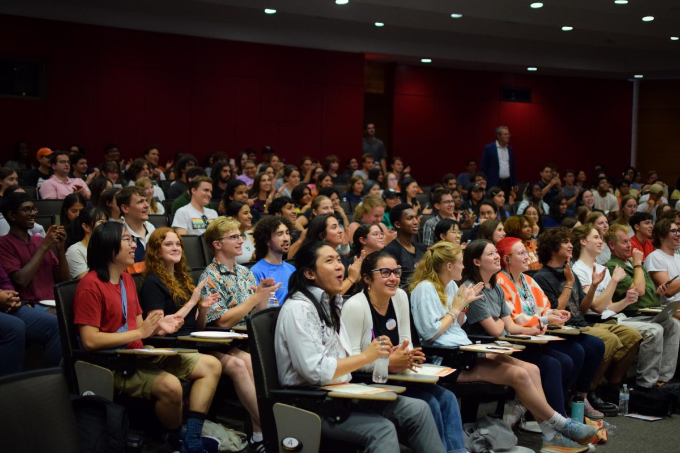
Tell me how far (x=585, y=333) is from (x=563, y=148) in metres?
12.0

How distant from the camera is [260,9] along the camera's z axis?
1100 cm

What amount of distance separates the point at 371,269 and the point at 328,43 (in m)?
9.80

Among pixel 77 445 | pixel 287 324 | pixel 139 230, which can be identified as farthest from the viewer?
pixel 139 230

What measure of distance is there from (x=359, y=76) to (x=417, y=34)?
126 cm

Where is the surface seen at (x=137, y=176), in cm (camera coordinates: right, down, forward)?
(-220, -54, 812)

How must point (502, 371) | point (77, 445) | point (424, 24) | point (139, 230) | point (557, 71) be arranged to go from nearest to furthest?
point (77, 445) < point (502, 371) < point (139, 230) < point (424, 24) < point (557, 71)

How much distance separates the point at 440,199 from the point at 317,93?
213 inches

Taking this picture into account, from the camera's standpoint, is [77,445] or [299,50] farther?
[299,50]

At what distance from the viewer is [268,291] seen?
13.0 ft

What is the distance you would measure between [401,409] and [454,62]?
39.2ft

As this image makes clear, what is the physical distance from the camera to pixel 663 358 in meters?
5.62

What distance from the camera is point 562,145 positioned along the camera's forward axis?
1627 centimetres

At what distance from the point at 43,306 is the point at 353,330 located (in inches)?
81.0

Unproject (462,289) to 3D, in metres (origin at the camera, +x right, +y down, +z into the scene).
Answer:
(0.68, 0.35, 4.13)

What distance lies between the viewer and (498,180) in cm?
1169

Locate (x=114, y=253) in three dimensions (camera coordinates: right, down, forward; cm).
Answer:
(-106, 13, 350)

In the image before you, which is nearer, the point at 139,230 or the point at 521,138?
the point at 139,230

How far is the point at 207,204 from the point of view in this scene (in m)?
6.48

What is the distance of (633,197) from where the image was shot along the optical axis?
8.60 m

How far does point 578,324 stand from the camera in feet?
17.2

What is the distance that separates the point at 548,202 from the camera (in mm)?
11812

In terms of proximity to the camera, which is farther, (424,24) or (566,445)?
(424,24)
